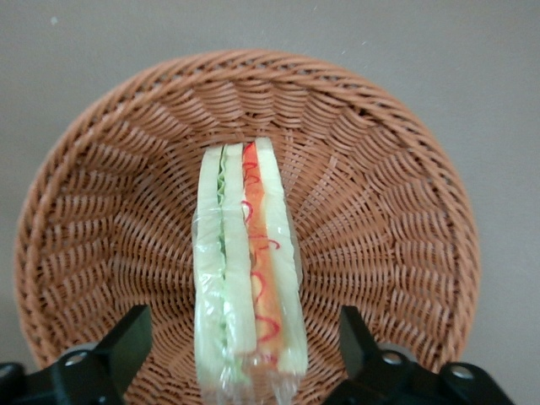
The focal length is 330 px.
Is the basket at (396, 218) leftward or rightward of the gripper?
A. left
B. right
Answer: B.
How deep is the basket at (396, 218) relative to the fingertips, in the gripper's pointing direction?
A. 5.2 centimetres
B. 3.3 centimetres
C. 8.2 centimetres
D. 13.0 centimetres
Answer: C.
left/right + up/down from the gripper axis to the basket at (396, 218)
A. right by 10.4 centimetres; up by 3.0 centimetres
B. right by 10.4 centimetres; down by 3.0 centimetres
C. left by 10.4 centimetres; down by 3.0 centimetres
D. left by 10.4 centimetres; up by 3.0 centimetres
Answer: A.
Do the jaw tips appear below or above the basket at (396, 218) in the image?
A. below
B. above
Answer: A.
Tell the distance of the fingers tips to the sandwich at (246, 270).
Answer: 2.2 centimetres
